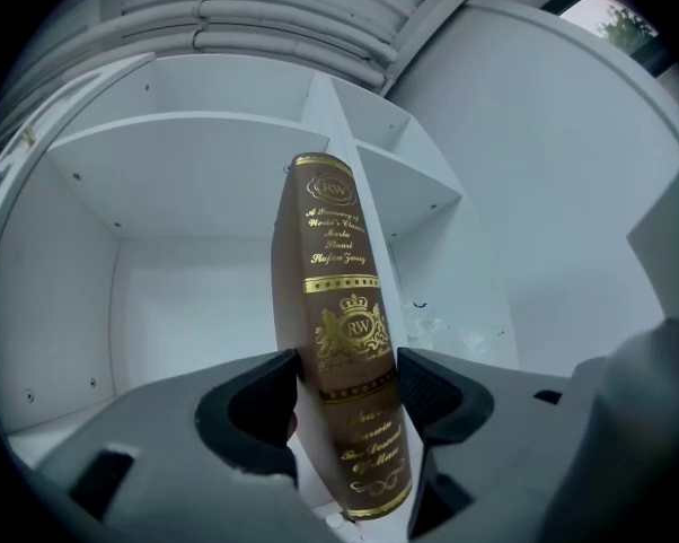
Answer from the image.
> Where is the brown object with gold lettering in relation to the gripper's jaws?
It is held between the gripper's jaws.
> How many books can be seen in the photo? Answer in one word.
One
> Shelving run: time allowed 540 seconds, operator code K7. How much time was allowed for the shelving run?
540 seconds
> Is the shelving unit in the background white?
Yes, it is white.
> Say the depth of the book at [335, 274]. I need it in metres.
Around 0.076 m
> ok so the point at [415, 384] and the spot at [327, 120], which one is further away from the camera in this shot
The spot at [327, 120]
